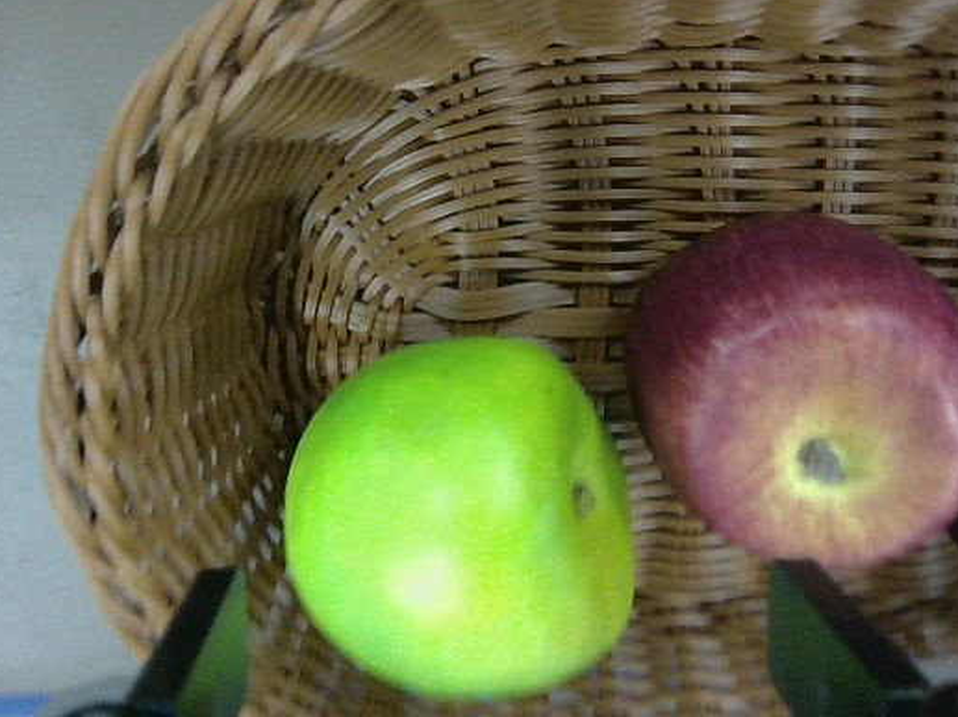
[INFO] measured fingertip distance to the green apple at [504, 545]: 2 cm
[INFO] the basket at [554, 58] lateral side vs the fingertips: Right
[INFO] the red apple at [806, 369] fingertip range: 7 cm
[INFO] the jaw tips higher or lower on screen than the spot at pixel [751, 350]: Lower
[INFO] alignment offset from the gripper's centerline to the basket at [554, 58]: 2 cm to the right and 10 cm up
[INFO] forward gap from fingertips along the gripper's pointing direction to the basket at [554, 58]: 7 cm
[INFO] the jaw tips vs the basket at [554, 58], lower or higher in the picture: Lower
